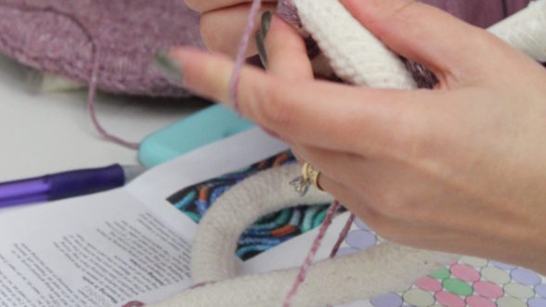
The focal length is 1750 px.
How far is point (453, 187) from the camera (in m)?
0.56
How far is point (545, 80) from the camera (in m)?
0.57
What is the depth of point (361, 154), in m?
0.55
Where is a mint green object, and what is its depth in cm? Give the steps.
Pixel: (191, 134)
Edge pixels: (138, 155), (249, 118)
Span in pixels = √((249 − 138)² + (155 − 118)²) = 117 px
Actual span ≈ 5.2 cm
Distance from the camera = focal length × actual span ÷ span in pixels = 1750 × 5.2 ÷ 117 = 77.8 cm
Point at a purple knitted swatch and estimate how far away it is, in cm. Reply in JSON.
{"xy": [83, 21], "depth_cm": 84.0}
